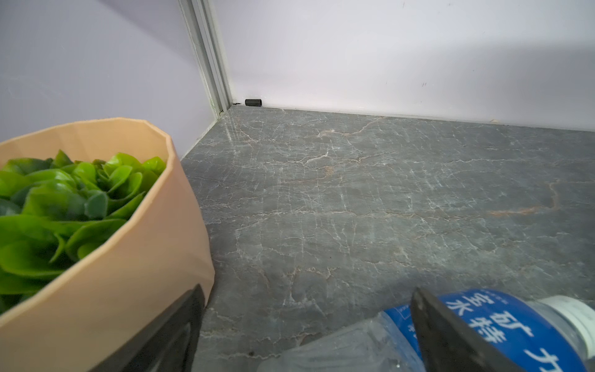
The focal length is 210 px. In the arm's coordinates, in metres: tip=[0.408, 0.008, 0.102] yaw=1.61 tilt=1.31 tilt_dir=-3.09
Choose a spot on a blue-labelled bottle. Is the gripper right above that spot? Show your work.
Blue-labelled bottle: pixel (502, 324)
Going straight down, the gripper lands at: (303, 353)
Gap right in the picture: about 0.109 m
Gap up in the picture: about -0.001 m
Picture right, in the arm's axes = (cos(yaw), sin(yaw)) = (cos(1.61), sin(1.61)) = (-0.039, 0.999)
Picture up, in the arm's axes = (-sin(yaw), cos(yaw)) = (-0.999, -0.039)
Move = gap right * picture right + gap up * picture up = 0.109 * (-0.039, 0.999) + (-0.001) * (-0.999, -0.039) = (-0.003, 0.109) m
Target = tip + move = (0.408, 0.008) + (-0.003, 0.109) = (0.405, 0.117) m
Length of the move = sqrt((-0.003)^2 + 0.109^2) = 0.109 m
Lined up (within 0.02 m)? 0.109 >= 0.02, so no
